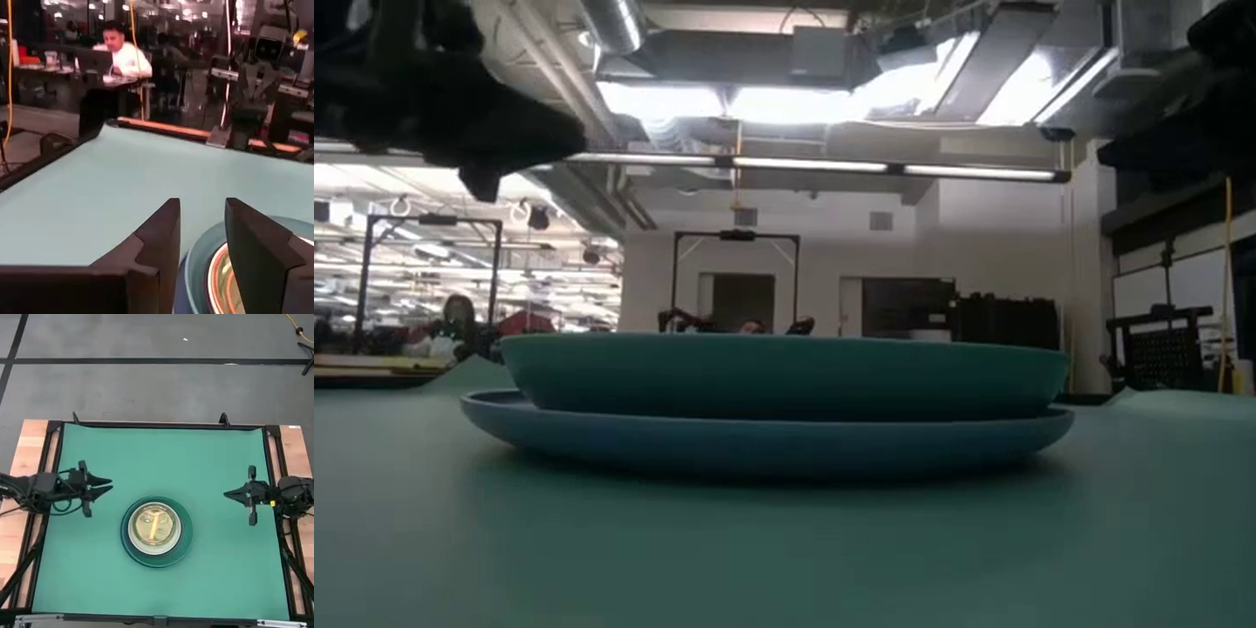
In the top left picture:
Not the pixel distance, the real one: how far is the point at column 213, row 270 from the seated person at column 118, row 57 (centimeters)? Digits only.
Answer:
244.4
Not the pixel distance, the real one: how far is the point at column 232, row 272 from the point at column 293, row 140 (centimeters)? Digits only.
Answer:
81.9
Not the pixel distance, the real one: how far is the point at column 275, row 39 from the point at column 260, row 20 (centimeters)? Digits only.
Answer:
6.1
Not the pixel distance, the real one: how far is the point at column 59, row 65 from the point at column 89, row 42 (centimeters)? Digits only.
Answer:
113.0
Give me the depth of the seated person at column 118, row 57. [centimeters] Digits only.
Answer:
249.1
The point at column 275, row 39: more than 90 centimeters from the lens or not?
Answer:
no
